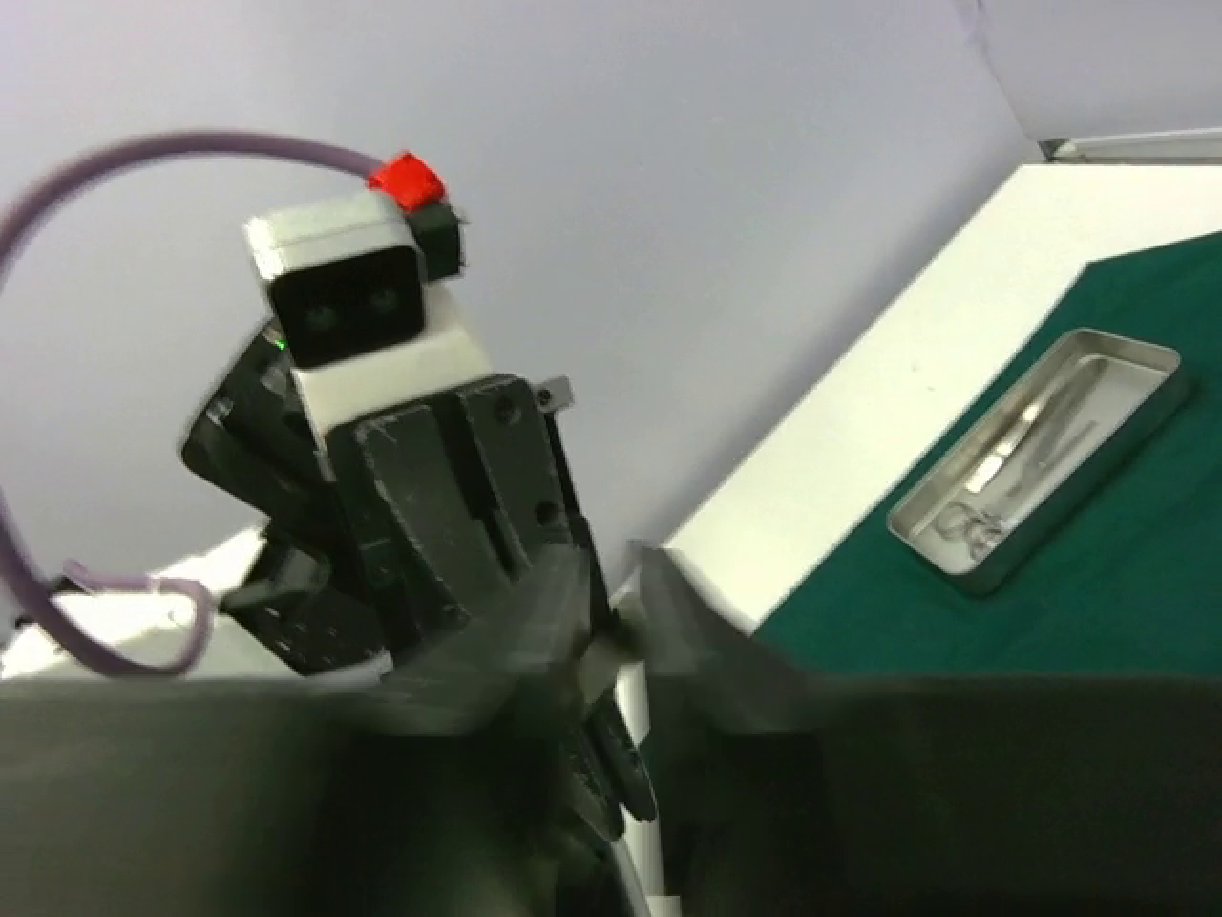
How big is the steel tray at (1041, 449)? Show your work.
Actual size ≈ 20.5 cm
Edges: (928, 561), (1149, 342)
Size in pixels = √((1149 − 928)² + (561 − 342)²) = 311 px
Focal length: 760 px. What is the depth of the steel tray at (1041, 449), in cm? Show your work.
Depth = focal length × actual size ÷ size in pixels = 760 × 20.5 ÷ 311 = 50.1 cm
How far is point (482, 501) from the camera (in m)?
0.214
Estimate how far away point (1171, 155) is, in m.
0.631
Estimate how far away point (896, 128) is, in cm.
74.4
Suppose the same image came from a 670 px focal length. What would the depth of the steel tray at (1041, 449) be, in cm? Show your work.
Depth = focal length × actual size ÷ size in pixels = 670 × 20.5 ÷ 311 = 44.2 cm
